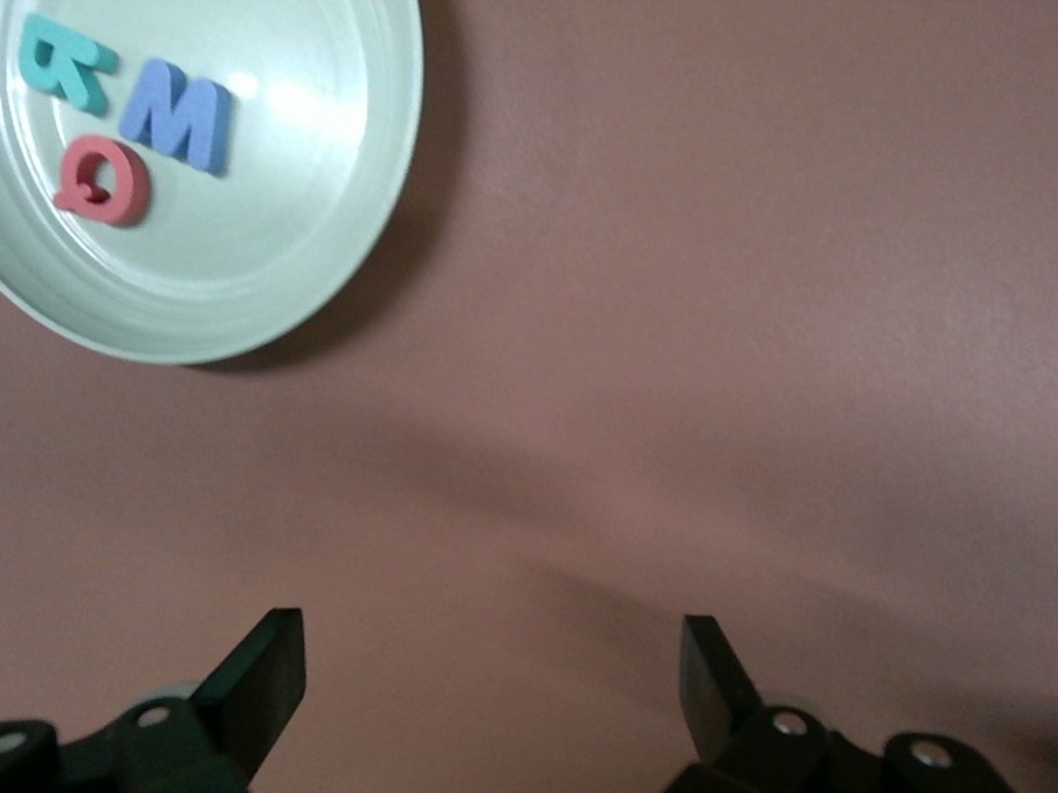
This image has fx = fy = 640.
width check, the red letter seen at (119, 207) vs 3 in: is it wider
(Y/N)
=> N
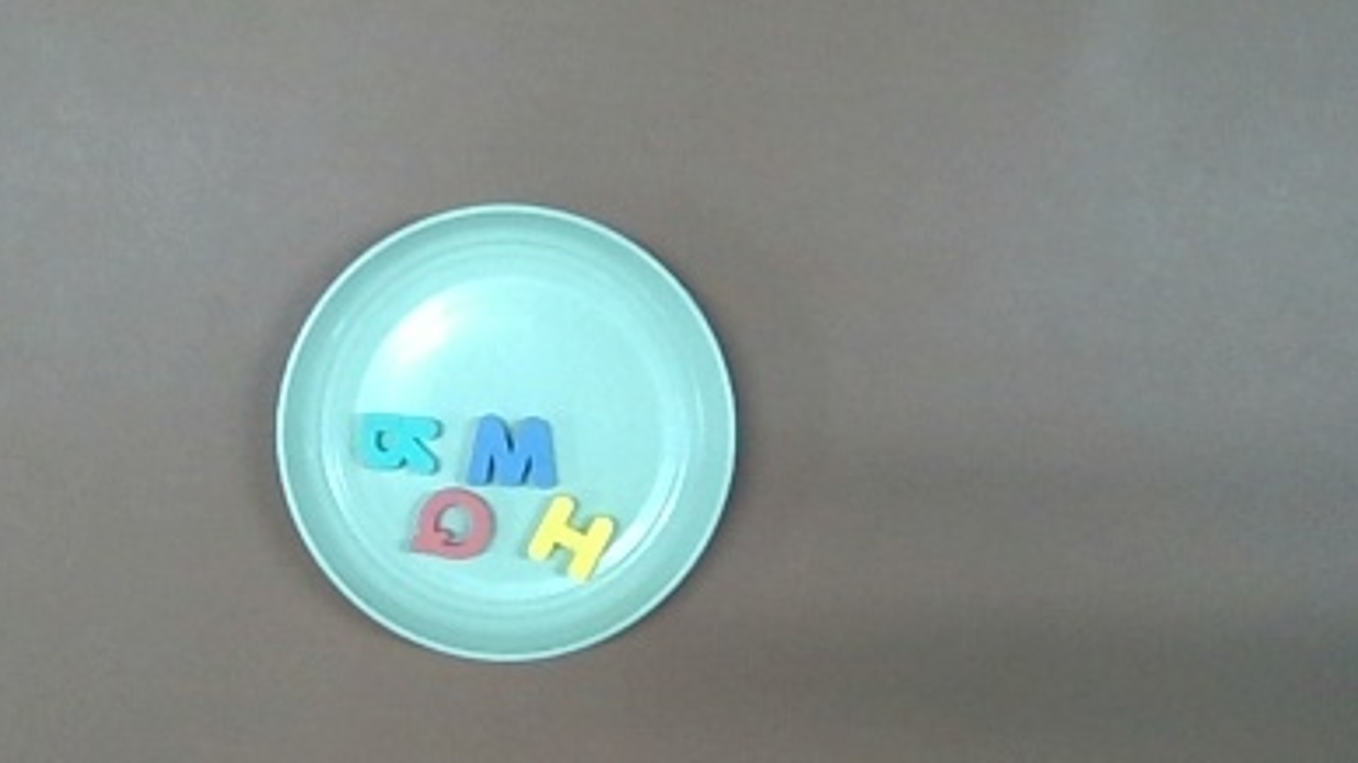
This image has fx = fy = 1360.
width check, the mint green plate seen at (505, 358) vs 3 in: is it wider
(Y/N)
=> Y
